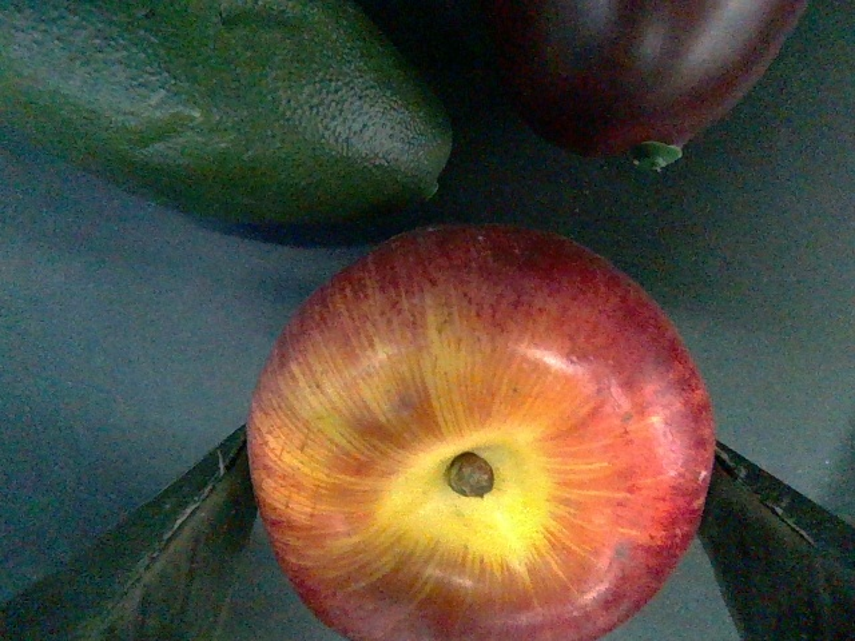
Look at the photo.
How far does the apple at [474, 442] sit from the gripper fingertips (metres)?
0.028 metres
